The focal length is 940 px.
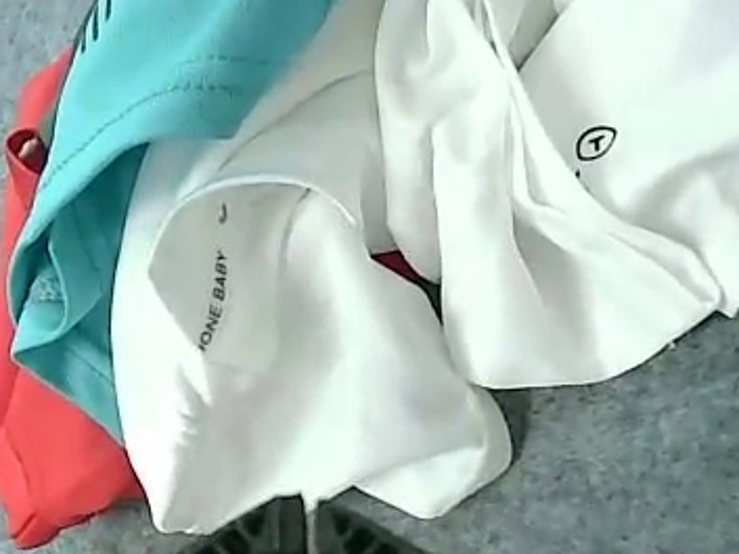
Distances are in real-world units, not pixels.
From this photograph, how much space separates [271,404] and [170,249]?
48mm

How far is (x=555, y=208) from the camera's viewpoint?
23.7 centimetres

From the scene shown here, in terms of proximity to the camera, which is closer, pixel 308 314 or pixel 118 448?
pixel 308 314

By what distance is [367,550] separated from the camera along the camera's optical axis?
11.6 cm

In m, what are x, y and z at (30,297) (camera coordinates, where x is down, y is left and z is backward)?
(0.005, 0.086, -0.240)

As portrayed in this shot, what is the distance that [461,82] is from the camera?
0.785 ft

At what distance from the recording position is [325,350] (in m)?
0.236

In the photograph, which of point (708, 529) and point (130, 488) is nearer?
point (708, 529)

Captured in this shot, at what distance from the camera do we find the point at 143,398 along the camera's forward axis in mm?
220

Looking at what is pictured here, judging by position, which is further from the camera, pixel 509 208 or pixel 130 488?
pixel 130 488

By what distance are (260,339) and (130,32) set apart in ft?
0.253

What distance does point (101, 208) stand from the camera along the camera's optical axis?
0.762 feet

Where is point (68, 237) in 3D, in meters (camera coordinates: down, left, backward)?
(-0.009, 0.073, -0.228)

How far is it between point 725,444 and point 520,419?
54 mm

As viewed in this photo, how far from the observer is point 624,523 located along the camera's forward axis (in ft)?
0.796

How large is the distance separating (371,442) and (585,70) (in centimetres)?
11.1

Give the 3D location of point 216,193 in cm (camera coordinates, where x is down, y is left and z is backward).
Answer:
(-1.9, 3.6, -22.2)

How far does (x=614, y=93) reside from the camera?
24.6 centimetres

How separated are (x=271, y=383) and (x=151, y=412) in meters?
0.029

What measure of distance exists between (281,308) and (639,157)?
9.5 cm

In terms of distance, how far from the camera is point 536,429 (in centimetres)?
26.0
